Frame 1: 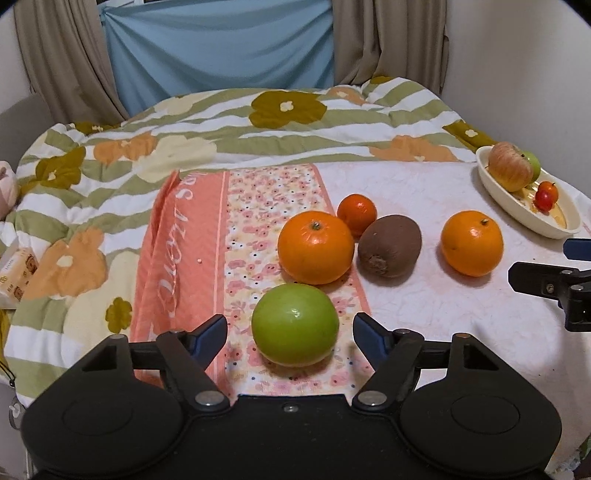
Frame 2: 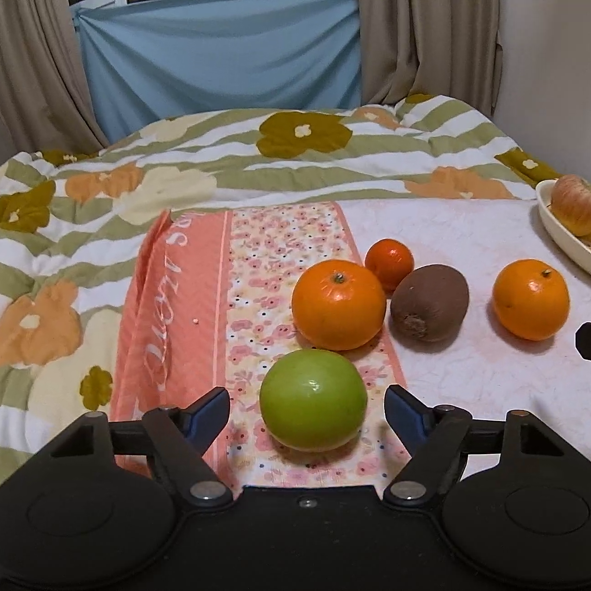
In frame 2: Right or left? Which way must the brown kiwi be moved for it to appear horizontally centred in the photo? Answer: left
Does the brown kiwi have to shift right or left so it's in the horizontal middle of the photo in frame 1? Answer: left
